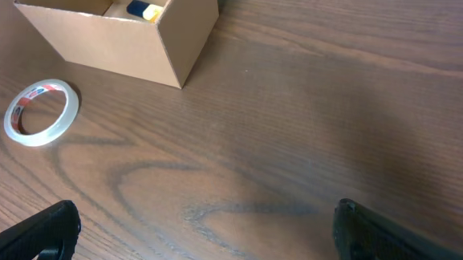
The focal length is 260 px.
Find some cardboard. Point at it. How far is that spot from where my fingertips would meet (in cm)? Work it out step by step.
Where the fingertips would meet: pixel (203, 221), depth: about 9.5 cm
Cardboard: pixel (103, 38), depth: about 28.4 cm
Forward = object depth - fingertip depth = 28.4 - 9.5 = 18.9 cm
Right of the fingertips: about -10.9 cm
Down from the fingertips: about -13.0 cm
Straight-line distance = sqrt(forward^2 + right^2 + down^2) = sqrt(18.9^2 + (-10.9)^2 + (-13.0)^2) = 25.4 cm
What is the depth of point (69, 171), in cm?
29.2
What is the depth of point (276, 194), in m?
0.245
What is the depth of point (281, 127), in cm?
27.6
